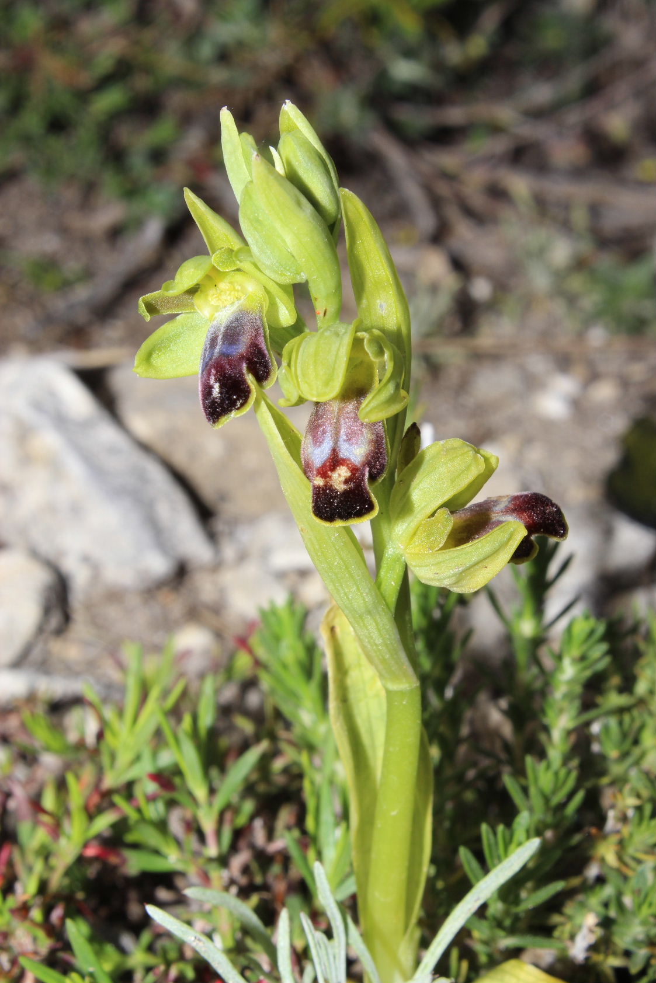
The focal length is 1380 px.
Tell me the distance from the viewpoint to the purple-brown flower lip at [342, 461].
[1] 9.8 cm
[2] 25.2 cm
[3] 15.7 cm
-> 3
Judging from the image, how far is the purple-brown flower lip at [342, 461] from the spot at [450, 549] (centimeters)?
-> 1.8 cm
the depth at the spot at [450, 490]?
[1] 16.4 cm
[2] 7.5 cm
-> 1
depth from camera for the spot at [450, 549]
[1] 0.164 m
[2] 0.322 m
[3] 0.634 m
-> 1
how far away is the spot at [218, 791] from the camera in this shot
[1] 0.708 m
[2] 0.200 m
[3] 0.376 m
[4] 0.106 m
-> 2
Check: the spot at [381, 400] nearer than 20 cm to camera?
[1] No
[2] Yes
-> 2
